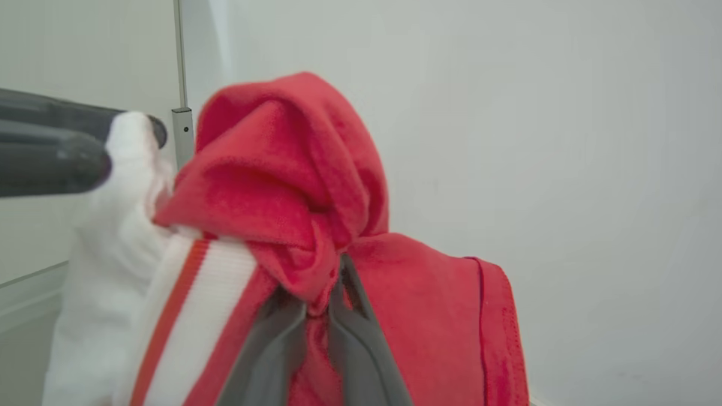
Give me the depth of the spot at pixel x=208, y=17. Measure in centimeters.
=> 76
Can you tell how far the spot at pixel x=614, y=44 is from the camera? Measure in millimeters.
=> 480
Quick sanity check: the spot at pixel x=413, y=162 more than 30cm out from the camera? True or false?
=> true
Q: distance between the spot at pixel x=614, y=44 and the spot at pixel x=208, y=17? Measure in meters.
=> 0.71
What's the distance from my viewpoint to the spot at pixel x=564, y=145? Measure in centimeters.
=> 54
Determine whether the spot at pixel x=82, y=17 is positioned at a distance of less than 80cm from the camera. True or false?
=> true
